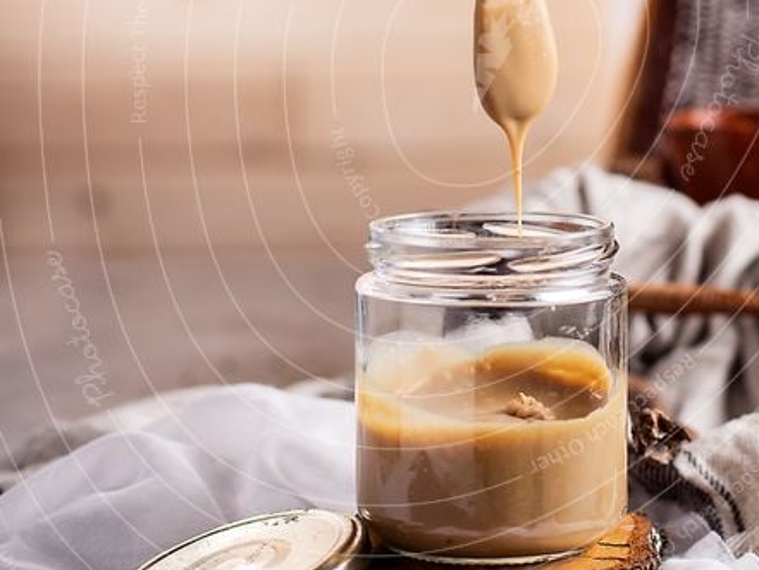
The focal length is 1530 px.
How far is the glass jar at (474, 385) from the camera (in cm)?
51.7
